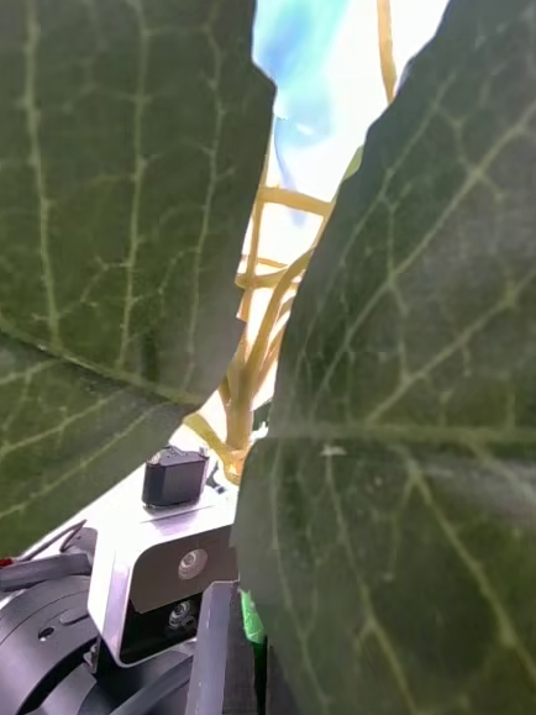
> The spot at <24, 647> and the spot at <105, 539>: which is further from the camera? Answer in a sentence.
The farther one is the spot at <24, 647>.
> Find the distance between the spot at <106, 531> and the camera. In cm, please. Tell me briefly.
13.4cm or so.
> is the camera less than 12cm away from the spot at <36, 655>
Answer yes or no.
no
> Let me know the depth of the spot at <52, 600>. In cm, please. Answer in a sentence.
The depth is 20.1cm.
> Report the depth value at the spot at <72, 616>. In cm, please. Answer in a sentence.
It's 18.6cm away.
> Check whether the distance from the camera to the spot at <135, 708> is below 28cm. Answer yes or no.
yes
